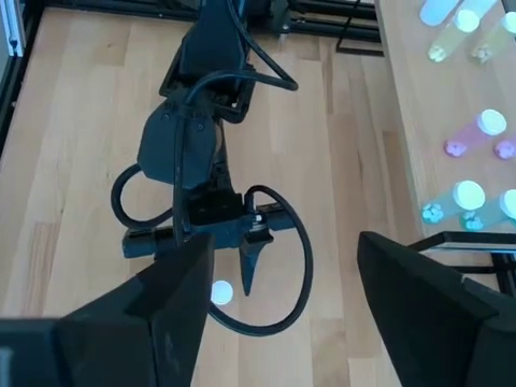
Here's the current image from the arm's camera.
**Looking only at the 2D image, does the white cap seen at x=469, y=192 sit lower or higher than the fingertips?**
higher

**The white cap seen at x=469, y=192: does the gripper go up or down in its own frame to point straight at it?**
down

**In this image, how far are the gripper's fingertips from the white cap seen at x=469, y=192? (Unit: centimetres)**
27.9 cm

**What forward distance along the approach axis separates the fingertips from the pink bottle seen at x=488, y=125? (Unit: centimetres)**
25.1 cm

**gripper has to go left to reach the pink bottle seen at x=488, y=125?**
no

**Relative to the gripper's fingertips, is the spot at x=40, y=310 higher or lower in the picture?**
lower

